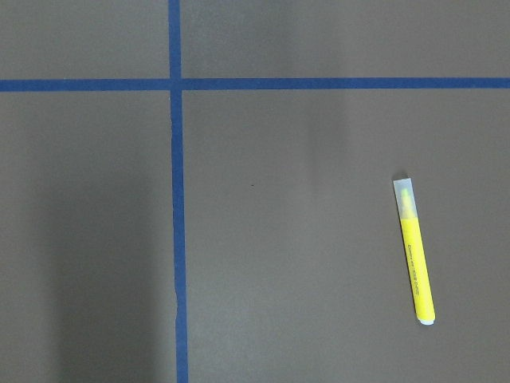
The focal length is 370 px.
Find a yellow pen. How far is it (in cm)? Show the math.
Position in the image: (409, 223)
Edges: (401, 180), (427, 325)
Apparent size = √((427 − 401)² + (325 − 180)²) = 147 px
Physical size ≈ 13.4 cm
Depth = focal length × physical size ÷ apparent size = 370 × 13.4 ÷ 147 = 33.7 cm
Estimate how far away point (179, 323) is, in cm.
32.2
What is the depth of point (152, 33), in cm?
32.1
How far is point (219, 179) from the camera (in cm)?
32.5
